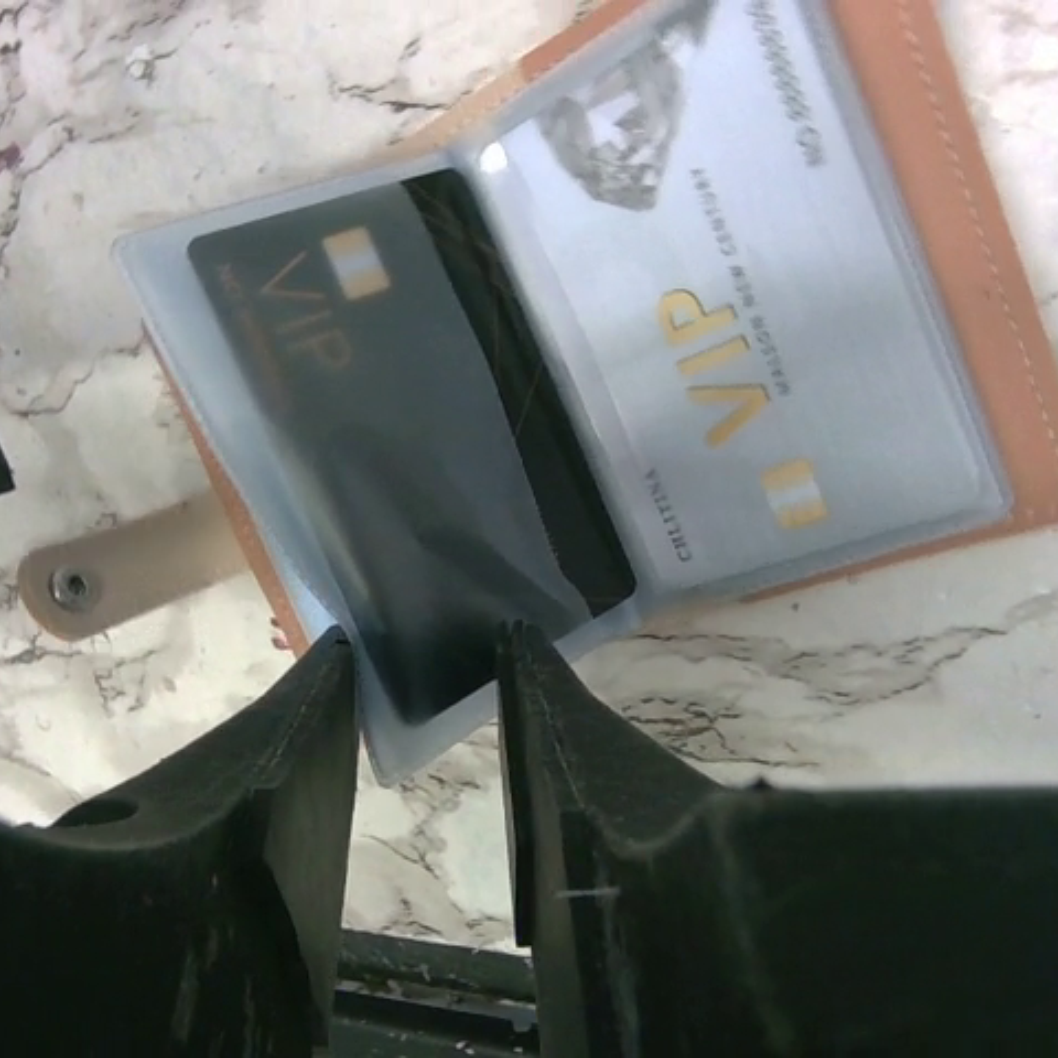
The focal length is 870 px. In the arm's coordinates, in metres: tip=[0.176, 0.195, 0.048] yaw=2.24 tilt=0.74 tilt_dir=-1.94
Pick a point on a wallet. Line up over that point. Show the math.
Wallet: at (673, 329)
Going straight down, the gripper lands at: (442, 648)
Error right in the picture ≈ 0.032 m
Error up in the picture ≈ 0.053 m
Picture right, in the arm's axes = (cos(yaw), sin(yaw)) = (cos(2.24), sin(2.24)) = (-0.620, 0.784)
Picture up, in the arm's axes = (-sin(yaw), cos(yaw)) = (-0.784, -0.620)
Move = error right * picture right + error up * picture up = 0.032 * (-0.620, 0.784) + 0.053 * (-0.784, -0.620) = (-0.061, -0.008) m
Goal = tip + move = (0.176, 0.195) + (-0.061, -0.008) = (0.115, 0.187) m
Length of the move = sqrt((-0.061)^2 + (-0.008)^2) = 0.062 m
Lined up already (within 0.02 m)? 0.062 >= 0.02, so no
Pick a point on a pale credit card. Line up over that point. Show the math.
Pale credit card: at (741, 318)
Going straight down, the gripper lands at: (442, 648)
Error right in the picture ≈ 0.043 m
Error up in the picture ≈ 0.054 m
Picture right, in the arm's axes = (cos(yaw), sin(yaw)) = (cos(2.24), sin(2.24)) = (-0.620, 0.784)
Picture up, in the arm's axes = (-sin(yaw), cos(yaw)) = (-0.784, -0.620)
Move = error right * picture right + error up * picture up = 0.043 * (-0.620, 0.784) + 0.054 * (-0.784, -0.620) = (-0.069, 0.000) m
Goal = tip + move = (0.176, 0.195) + (-0.069, 0.000) = (0.107, 0.195) m
Length of the move = sqrt((-0.069)^2 + 0.000^2) = 0.069 m
Lined up already (within 0.02 m)? 0.069 >= 0.02, so no
